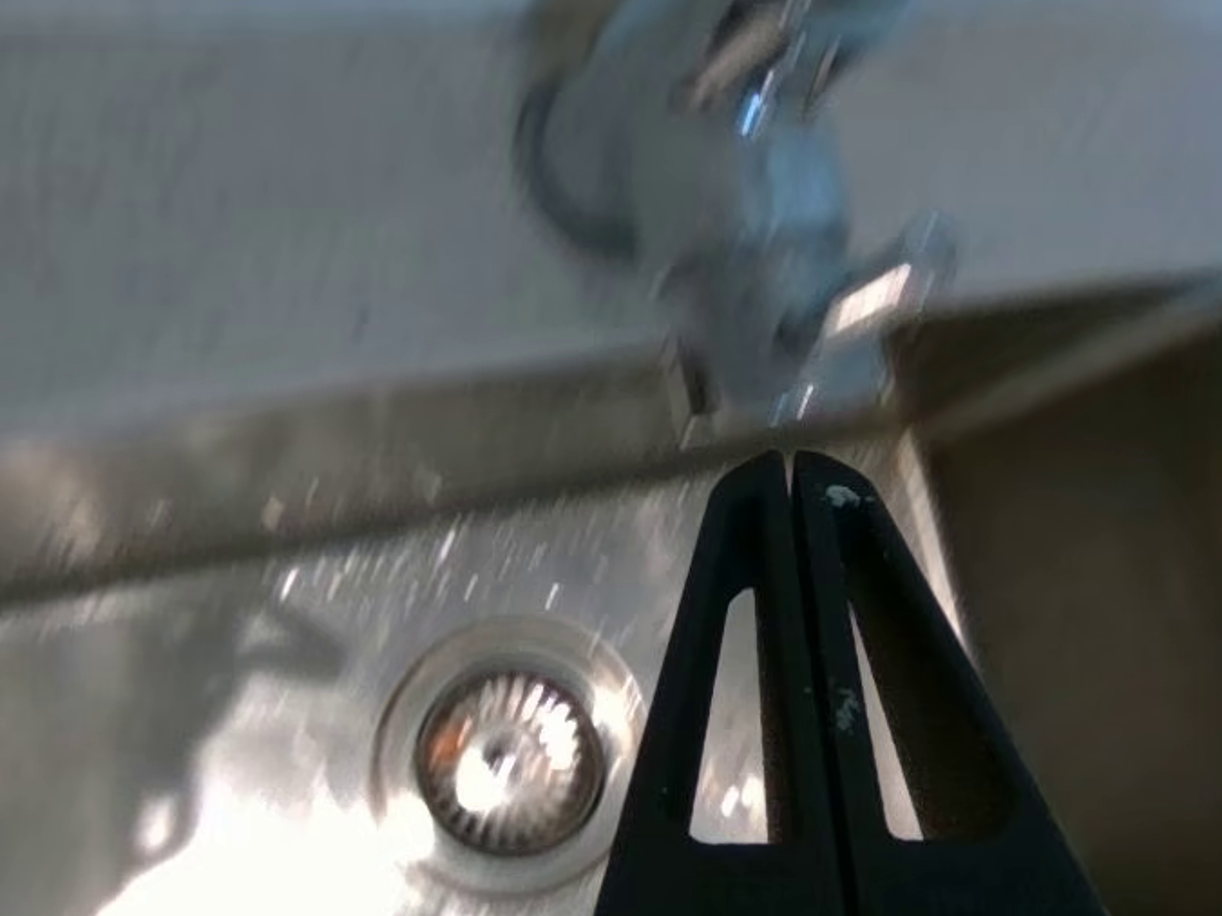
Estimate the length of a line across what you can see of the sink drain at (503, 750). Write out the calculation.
Actual span ≈ 11.7 cm
Opposite edges: (476, 889), (531, 617)
Span in the image = √((531 − 476)² + (889 − 617)²) = 278 px
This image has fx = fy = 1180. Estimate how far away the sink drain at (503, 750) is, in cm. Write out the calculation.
Depth = focal length × actual span / span in the image = 1180 × 11.7 / 278 = 49.7 cm
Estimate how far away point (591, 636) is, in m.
0.523
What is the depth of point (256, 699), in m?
0.471
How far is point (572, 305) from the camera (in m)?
0.322
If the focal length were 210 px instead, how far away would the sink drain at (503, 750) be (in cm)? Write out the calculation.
Depth = focal length × actual span / span in the image = 210 × 11.7 / 278 = 8.8 cm
